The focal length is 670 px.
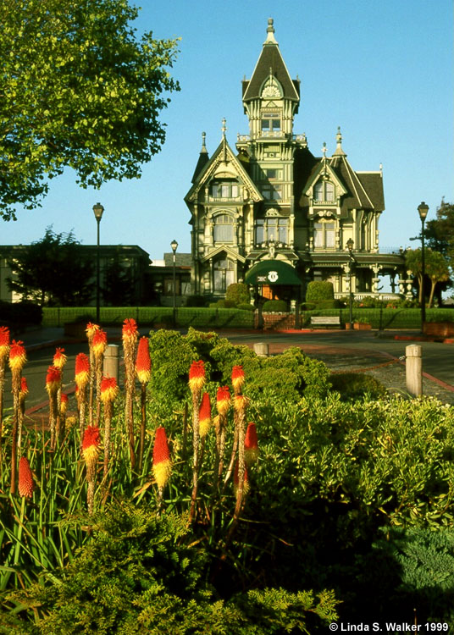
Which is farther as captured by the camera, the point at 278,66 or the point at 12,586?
the point at 278,66

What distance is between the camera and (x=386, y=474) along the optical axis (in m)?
4.86

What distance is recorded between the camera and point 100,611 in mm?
2492

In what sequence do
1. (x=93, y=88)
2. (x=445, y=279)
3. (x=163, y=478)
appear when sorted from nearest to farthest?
(x=163, y=478) < (x=93, y=88) < (x=445, y=279)

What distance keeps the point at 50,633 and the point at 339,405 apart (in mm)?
4461

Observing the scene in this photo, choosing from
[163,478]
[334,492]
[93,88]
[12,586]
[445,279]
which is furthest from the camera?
[445,279]

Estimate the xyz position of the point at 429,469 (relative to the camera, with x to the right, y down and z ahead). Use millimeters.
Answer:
(1486, 1118, 4941)

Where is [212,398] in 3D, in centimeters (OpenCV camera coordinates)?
(-17, 92, 763)

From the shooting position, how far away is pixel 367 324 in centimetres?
4034

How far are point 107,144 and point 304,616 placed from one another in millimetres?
21622

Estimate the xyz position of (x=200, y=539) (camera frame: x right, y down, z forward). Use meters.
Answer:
(-0.12, 1.01, 3.06)

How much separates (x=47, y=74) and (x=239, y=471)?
20804 millimetres

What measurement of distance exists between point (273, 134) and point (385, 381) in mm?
44797

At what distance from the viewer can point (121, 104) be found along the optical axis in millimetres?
21922

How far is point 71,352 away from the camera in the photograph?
21.2 meters

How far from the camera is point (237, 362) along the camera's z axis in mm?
9234

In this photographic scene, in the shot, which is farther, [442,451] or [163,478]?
[442,451]

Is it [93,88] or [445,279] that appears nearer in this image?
[93,88]

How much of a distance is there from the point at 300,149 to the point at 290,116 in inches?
202

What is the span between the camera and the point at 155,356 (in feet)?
31.2

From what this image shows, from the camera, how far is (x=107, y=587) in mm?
2539

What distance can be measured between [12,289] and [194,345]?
41.3m

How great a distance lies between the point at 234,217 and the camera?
54625mm
